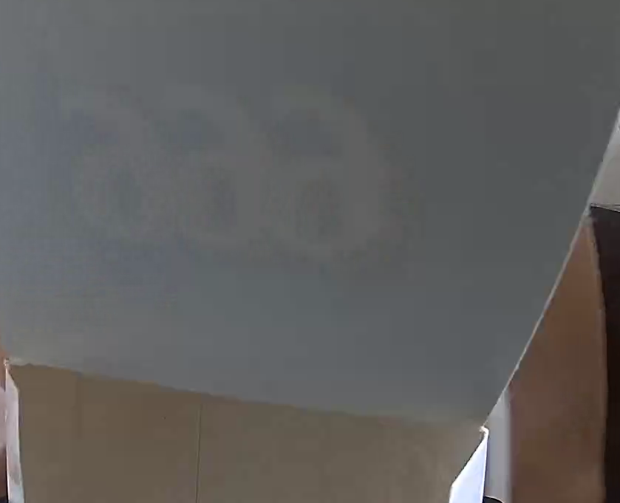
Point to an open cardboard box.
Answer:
[248,490]

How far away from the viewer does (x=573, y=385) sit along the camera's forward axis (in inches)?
5.11

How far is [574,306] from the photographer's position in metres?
0.13

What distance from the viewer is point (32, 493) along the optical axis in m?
0.06

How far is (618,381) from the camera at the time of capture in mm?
153

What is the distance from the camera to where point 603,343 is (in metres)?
0.13

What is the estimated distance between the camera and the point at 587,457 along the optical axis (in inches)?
4.92

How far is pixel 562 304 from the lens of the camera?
0.442ft

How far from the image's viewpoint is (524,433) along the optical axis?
0.417 feet
